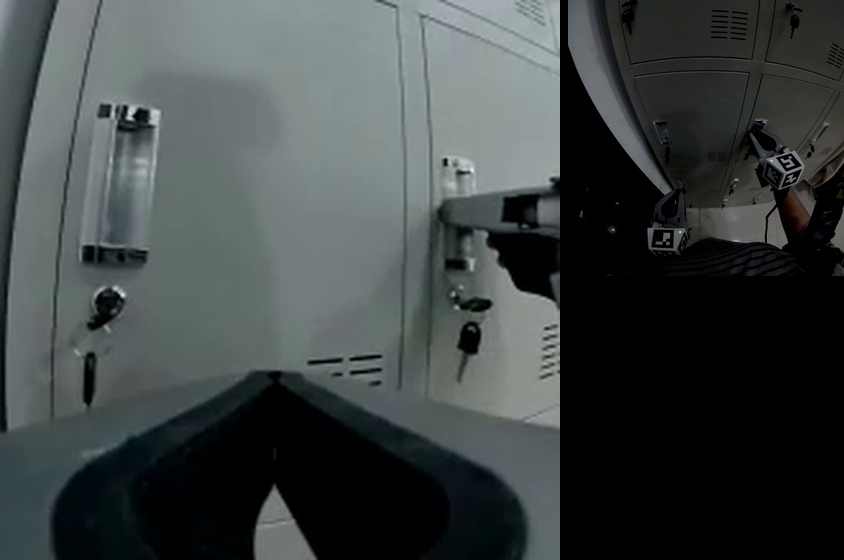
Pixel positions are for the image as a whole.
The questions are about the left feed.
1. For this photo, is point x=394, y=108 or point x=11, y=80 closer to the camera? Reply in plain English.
Point x=11, y=80, I think.
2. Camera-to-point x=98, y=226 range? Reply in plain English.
22.8 cm, roughly.
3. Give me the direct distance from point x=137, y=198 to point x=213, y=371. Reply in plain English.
Just about 12.8 cm.
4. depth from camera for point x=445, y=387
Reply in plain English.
I'd say 34.5 cm.
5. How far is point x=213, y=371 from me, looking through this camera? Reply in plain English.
Somewhere near 26.5 cm.
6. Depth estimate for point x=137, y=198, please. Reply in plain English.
It's about 23.6 cm away.
